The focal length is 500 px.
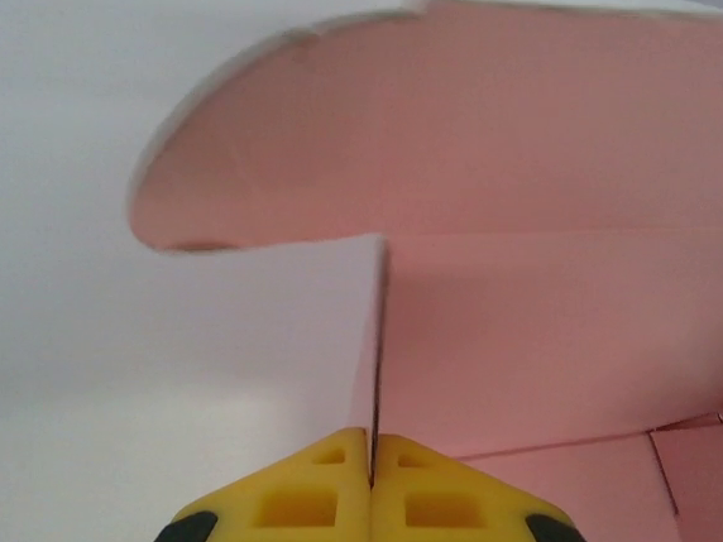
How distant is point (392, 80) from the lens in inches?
3.29

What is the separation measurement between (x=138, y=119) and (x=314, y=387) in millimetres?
144

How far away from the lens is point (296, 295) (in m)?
0.219

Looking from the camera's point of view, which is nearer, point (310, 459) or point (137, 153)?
point (310, 459)

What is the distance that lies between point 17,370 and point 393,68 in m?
0.173

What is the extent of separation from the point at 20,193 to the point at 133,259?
0.051m

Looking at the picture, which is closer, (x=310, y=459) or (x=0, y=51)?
(x=310, y=459)

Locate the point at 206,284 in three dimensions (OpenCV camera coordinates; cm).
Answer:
(-6.5, 0.6, 20.8)

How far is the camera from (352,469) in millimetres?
76

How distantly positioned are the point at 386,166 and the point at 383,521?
0.201 ft

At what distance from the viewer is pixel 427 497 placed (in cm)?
7.0

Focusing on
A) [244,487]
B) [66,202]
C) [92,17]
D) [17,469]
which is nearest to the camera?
[244,487]

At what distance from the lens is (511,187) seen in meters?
0.110

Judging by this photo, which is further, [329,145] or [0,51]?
[0,51]

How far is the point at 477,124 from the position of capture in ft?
0.316

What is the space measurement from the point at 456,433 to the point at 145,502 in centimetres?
11.8

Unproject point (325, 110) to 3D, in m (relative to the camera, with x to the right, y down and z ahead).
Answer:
(-0.006, -0.027, 0.083)

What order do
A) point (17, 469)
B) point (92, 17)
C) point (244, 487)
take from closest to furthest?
point (244, 487)
point (17, 469)
point (92, 17)

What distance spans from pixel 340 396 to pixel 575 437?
0.113 m

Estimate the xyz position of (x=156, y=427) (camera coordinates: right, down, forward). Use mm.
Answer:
(-76, 58, 183)

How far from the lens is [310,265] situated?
22.6cm

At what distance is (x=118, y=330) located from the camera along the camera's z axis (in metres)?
0.192

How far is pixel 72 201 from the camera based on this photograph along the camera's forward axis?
205mm
